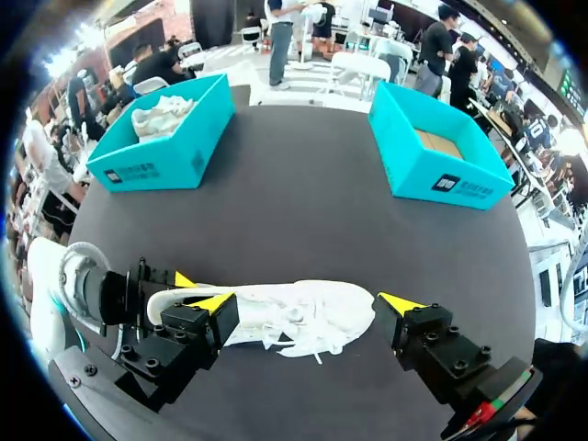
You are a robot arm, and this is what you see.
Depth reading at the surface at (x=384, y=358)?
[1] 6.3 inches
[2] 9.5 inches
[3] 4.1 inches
2
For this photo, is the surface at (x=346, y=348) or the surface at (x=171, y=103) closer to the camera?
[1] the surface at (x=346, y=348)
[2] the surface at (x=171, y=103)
1
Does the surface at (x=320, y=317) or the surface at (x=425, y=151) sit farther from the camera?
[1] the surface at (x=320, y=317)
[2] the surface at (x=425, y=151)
2
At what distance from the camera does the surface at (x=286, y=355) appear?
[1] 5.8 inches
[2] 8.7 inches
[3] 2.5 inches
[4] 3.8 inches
2
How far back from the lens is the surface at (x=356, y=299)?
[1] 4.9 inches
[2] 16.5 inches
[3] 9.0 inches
3
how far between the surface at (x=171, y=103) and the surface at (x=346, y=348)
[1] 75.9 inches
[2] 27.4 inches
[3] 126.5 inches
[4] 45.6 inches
2
